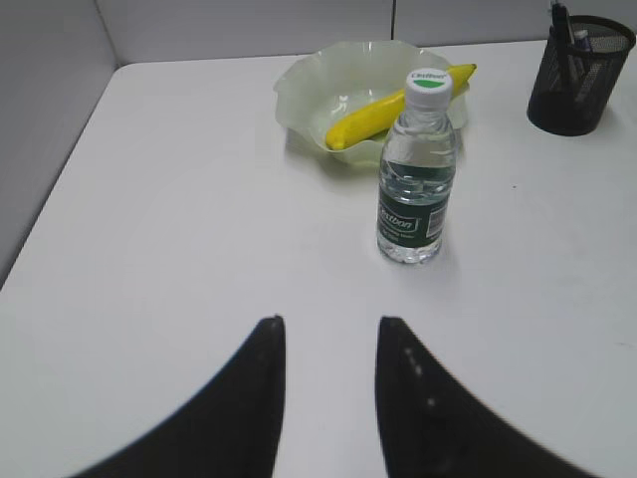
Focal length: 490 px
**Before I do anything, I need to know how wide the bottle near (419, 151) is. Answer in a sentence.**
A gripper closing on the bottle near (419, 151) needs an opening of about 2.2in.

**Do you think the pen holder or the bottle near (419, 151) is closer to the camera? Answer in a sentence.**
From the camera's viewpoint, the closer of the pen holder and the bottle near (419, 151) is the bottle.

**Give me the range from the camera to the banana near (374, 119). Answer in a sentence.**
The banana near (374, 119) appears at a camera distance of 21.2in.

